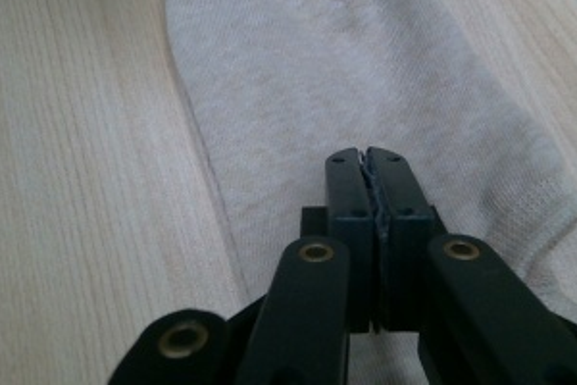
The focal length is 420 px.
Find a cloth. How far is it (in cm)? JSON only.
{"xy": [327, 64], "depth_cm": 12.7}
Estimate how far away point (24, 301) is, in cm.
11.2
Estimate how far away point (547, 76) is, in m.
0.123
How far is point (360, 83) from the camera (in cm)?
12.5
